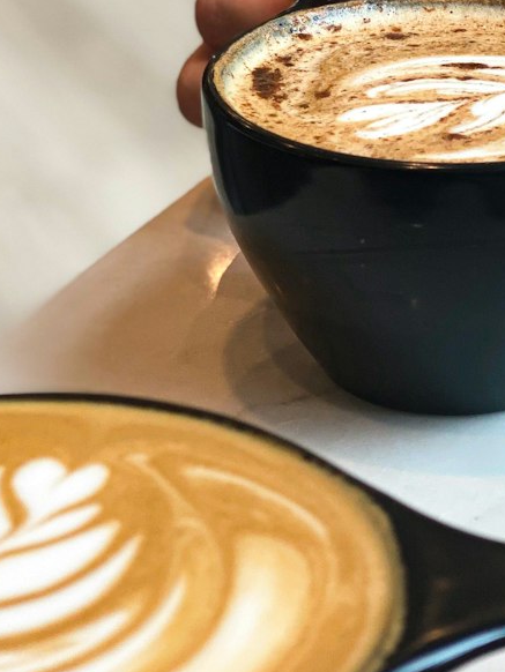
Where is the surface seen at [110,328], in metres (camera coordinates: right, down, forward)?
(-0.04, 0.00, 0.46)

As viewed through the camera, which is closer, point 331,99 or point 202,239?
point 331,99

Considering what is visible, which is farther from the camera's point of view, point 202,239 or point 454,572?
point 202,239

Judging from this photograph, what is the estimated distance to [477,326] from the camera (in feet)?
1.23

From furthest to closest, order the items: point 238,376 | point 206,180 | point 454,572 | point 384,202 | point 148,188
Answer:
point 148,188
point 206,180
point 238,376
point 384,202
point 454,572

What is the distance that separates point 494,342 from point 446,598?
0.46ft

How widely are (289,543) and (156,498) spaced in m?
0.03

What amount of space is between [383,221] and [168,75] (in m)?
1.56

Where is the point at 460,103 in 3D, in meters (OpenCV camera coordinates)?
(0.05, -0.06, 0.40)

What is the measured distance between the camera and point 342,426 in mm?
410

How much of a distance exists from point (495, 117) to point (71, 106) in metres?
1.45

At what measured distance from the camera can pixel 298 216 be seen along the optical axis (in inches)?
14.4

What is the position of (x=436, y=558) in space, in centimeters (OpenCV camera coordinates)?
(3, 3, 26)

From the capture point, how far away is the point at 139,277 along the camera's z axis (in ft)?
1.59

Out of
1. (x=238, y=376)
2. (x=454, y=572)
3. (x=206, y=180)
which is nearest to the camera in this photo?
(x=454, y=572)

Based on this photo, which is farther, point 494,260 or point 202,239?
point 202,239

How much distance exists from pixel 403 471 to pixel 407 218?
71 mm

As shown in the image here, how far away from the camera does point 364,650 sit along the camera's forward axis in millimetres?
246

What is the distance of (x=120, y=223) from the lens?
5.15 ft

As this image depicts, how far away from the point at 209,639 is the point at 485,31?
24 cm

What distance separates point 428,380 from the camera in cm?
40

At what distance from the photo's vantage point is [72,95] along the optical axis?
1.84 m

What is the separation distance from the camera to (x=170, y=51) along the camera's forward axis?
195 cm
